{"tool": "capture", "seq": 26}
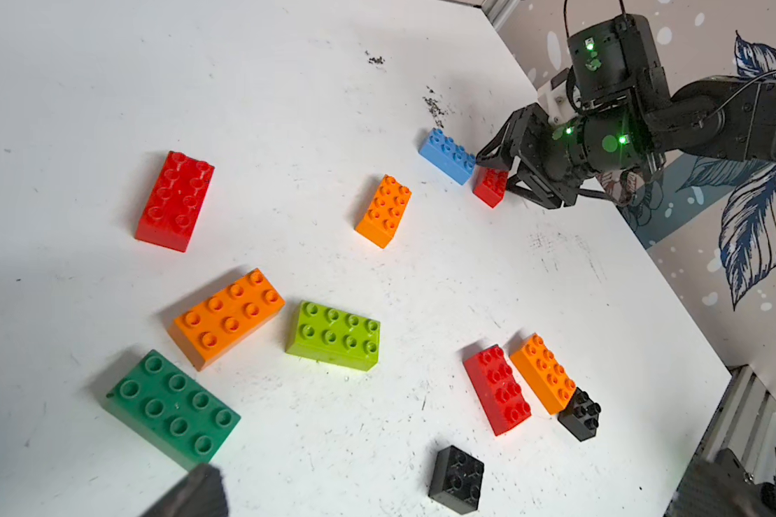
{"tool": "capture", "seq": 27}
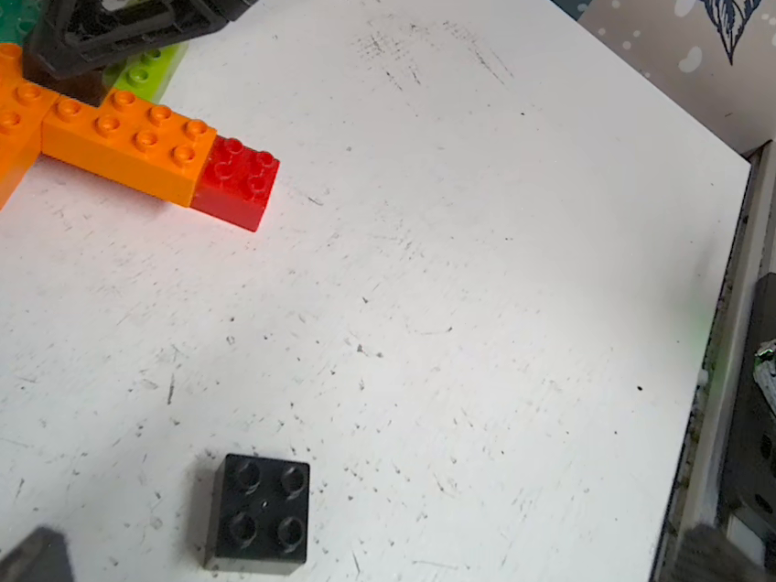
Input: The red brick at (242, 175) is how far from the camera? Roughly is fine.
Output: about 275 mm
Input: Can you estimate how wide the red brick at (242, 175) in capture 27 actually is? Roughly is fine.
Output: about 31 mm
